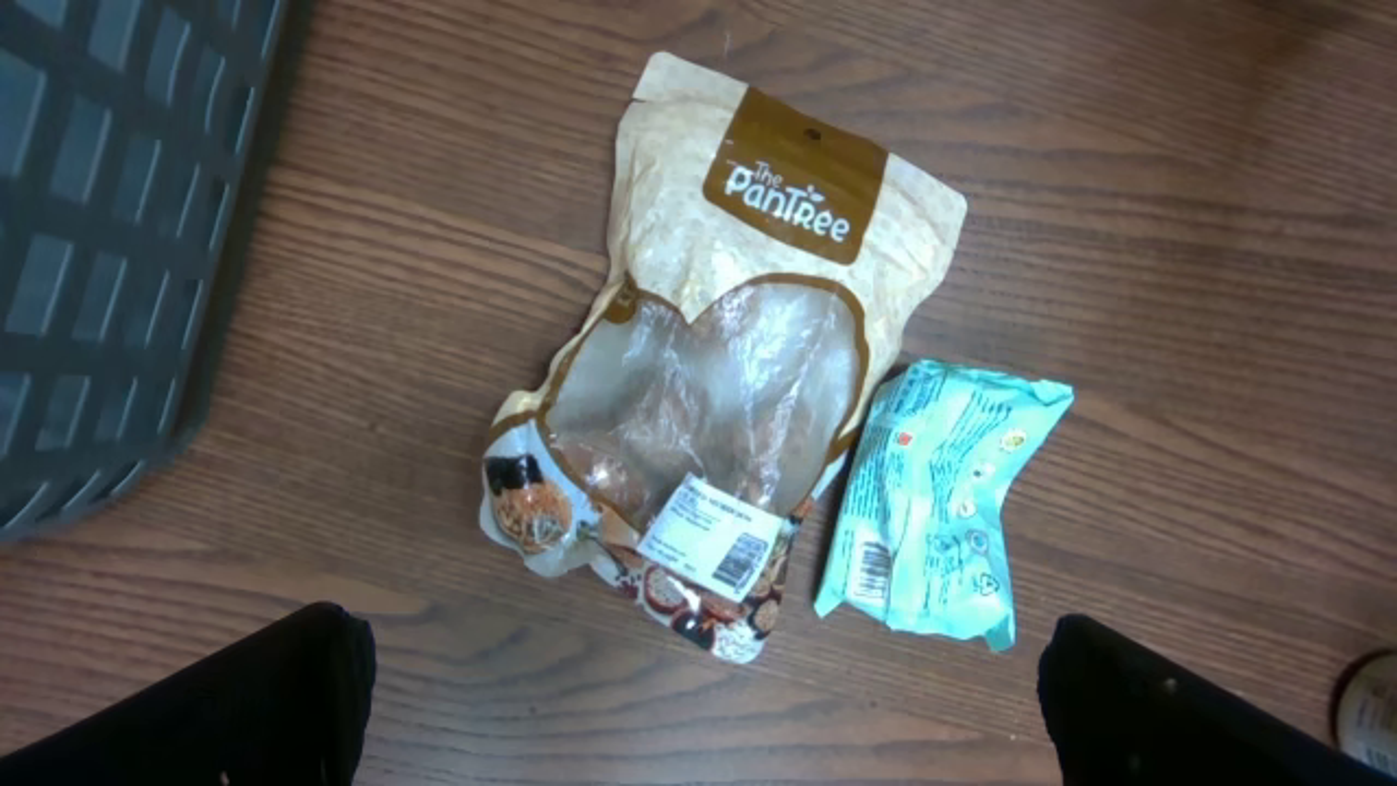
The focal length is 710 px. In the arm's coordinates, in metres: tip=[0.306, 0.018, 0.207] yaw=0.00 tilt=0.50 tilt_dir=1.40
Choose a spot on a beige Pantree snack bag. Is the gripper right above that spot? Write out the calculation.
Beige Pantree snack bag: at (662, 459)
Where the gripper would land: (653, 498)
Offset right in the picture ≈ 0.004 m
Offset up in the picture ≈ 0.016 m
Picture right, in the arm's axes = (cos(yaw), sin(yaw)) = (cos(0.00), sin(0.00)) = (1.000, 0.000)
Picture up, in the arm's axes = (-sin(yaw), cos(yaw)) = (0.000, 1.000)
Move = offset right × picture right + offset up × picture up = 0.004 × (1.000, 0.000) + 0.016 × (0.000, 1.000) = (0.004, 0.016) m
Target = tip + move = (0.306, 0.018) + (0.004, 0.016) = (0.310, 0.034) m
Length of the move = √(0.004² + 0.016²) = 0.016 m
Lined up (within 0.02 m)? 0.016 < 0.02, so yes
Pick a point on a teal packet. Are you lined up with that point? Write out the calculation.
Teal packet: at (963, 422)
Where the gripper would land: (653, 498)
Offset right in the picture ≈ 0.125 m
Offset up in the picture ≈ 0.031 m
Picture right, in the arm's axes = (cos(yaw), sin(yaw)) = (cos(0.00), sin(0.00)) = (1.000, 0.000)
Picture up, in the arm's axes = (-sin(yaw), cos(yaw)) = (0.000, 1.000)
Move = offset right × picture right + offset up × picture up = 0.125 × (1.000, 0.000) + 0.031 × (0.000, 1.000) = (0.125, 0.031) m
Target = tip + move = (0.306, 0.018) + (0.125, 0.031) = (0.431, 0.049) m
Length of the move = √(0.125² + 0.031²) = 0.129 m
Lined up (within 0.02 m)? 0.129 ≥ 0.02, so no
